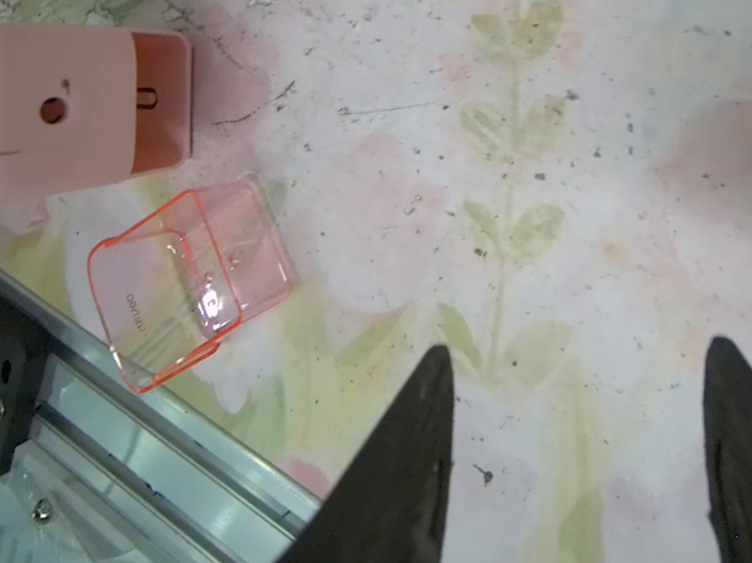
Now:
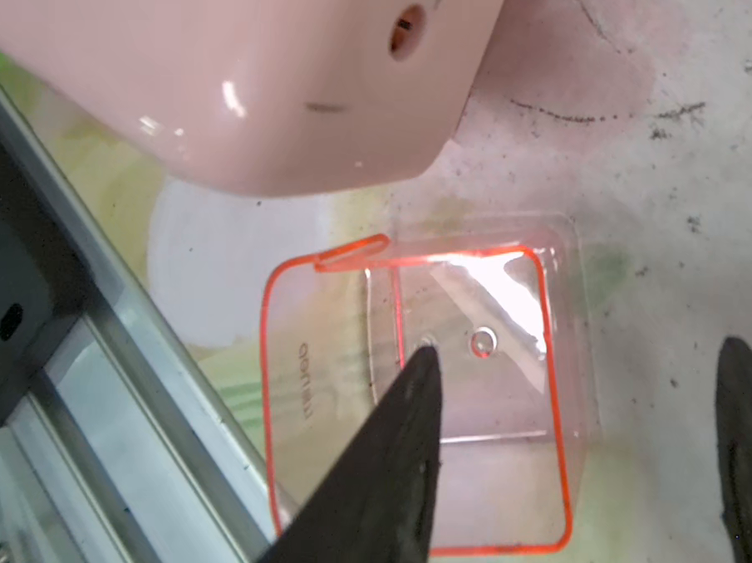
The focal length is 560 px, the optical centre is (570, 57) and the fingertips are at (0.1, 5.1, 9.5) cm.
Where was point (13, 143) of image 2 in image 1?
out of view
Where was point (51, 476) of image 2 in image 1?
[63, 455]
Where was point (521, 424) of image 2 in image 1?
[265, 294]
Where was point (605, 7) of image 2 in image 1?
[238, 52]
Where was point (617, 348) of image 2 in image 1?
[293, 229]
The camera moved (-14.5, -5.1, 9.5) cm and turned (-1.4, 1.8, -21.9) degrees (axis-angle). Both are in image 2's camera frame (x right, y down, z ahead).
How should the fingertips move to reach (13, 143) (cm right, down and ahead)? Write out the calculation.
Match in image 1: out of view, so can't triangulate
Depth ~ 18.3 cm
Right of the camera ~ -18.3 cm
Down from the camera ~ 2.6 cm
From the fingertips = (right, down, depth) - fingertips = (-18.3, 2.6, 18.3) - (0.1, 5.1, 9.5) = (-18.4, -2.5, 8.8) cm
Between the fingers? no
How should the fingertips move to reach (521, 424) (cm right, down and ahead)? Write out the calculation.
Match in image 1: (265, 294)
Lens distortion: small
With the camera's turn undone = (265, 294) rotated by (1.4, -1.8, 21.9) degrees = (179, 148)
Shift in x = 179 - 521 = -342 px
Pixels from centre = 179 - 570 = -391 px
Depth = (focal length * move right - pixels from centre * move ahead) / shift = (560 * (-14.5) - (-391) * 9.5) / (-342) = (-8120 - (-3714.5)) / (-342) = -4405.5 / (-342) = 12.9 cm
Right of the camera ~ -1.1 cm
Down from the camera ~ 7.9 cm
From the fingertips = (right, down, depth) - fingertips = (-1.1, 7.9, 12.9) - (0.1, 5.1, 9.5) = (-1.2, 2.8, 3.4) cm
Between the fingers? no
